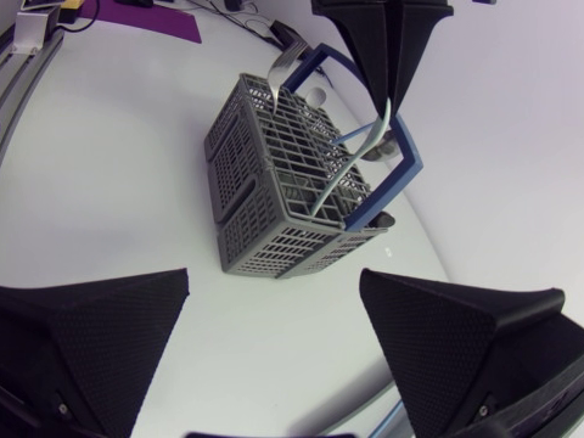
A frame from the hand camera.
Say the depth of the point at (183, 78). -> 17.2 inches
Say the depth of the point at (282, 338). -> 11.1 inches
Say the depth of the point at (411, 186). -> 30.0 inches
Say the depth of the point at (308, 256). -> 10.8 inches
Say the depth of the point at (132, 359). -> 2.4 inches
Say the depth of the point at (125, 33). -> 16.2 inches
